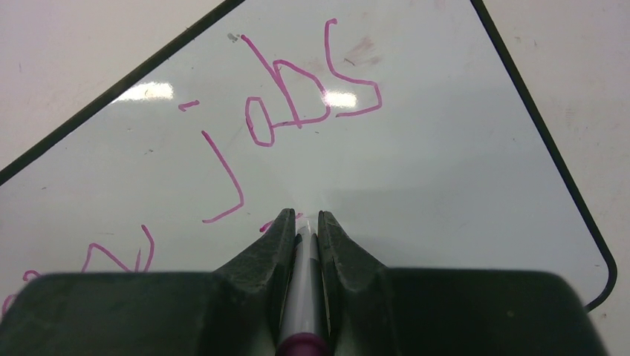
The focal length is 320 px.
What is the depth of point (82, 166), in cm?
17.1
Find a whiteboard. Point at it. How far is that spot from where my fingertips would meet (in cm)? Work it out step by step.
Where the fingertips would meet: pixel (305, 217), depth ≈ 14.9 cm
Whiteboard: pixel (337, 107), depth ≈ 17.8 cm
Forward = object depth - fingertip depth = 17.8 - 14.9 = 2.9 cm
Right of the fingertips ≈ 1.7 cm
Down from the fingertips ≈ -5.7 cm
Straight-line distance = √(forward² + right² + down²) = √(2.9² + 1.7² + (-5.7)²) = 6.6 cm
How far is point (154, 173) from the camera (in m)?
0.176
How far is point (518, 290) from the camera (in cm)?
3.2
